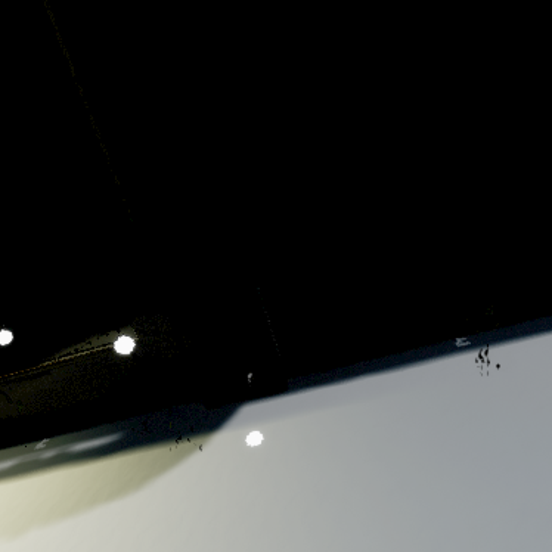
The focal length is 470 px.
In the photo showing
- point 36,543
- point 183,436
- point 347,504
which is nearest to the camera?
point 347,504

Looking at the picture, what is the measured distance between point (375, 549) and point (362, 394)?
5.89 feet

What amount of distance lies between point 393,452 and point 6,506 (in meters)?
3.96

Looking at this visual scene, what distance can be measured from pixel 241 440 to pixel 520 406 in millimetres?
2528

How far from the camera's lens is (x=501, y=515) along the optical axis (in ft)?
10.5

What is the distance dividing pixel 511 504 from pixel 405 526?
2.39 ft

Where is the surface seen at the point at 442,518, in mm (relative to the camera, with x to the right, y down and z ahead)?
(1143, 1711, 3279)

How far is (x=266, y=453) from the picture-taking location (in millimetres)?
4345

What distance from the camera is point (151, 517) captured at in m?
3.93

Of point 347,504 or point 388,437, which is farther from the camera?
point 388,437

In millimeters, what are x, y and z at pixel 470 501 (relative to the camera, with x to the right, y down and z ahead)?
(1364, 1620, 3370)

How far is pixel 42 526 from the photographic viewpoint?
4.15 metres

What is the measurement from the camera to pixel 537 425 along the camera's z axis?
12.7 feet

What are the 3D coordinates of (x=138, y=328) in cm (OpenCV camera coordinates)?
(-158, 62, 519)

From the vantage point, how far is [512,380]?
4.47 m

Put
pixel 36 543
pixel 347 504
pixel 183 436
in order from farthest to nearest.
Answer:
pixel 183 436 → pixel 36 543 → pixel 347 504

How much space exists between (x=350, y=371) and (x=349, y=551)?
230 centimetres

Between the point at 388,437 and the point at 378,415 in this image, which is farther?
the point at 378,415

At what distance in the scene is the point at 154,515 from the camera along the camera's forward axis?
3.94 m

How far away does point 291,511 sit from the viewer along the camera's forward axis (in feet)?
11.9

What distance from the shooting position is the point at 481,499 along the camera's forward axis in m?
3.36

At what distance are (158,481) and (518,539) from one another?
2997mm
